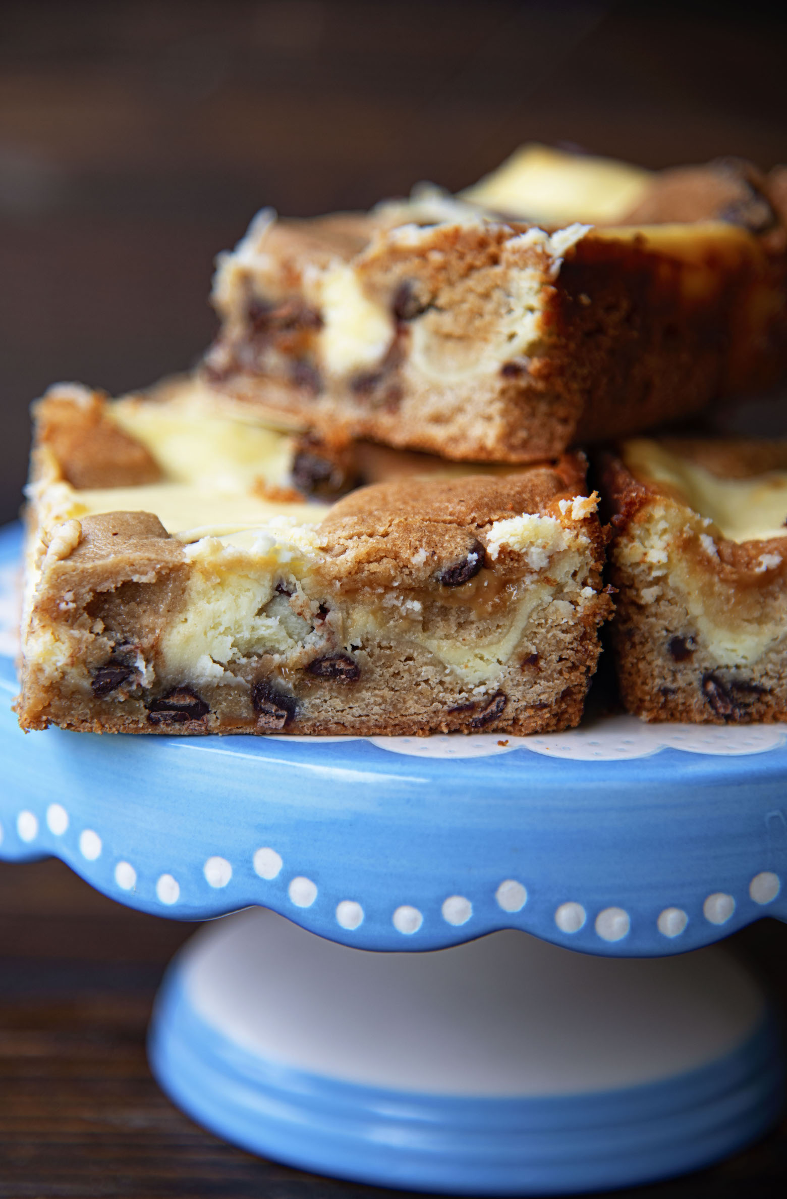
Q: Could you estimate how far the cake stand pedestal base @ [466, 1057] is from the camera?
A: 260 mm
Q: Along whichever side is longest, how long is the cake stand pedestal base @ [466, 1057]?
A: 94 mm
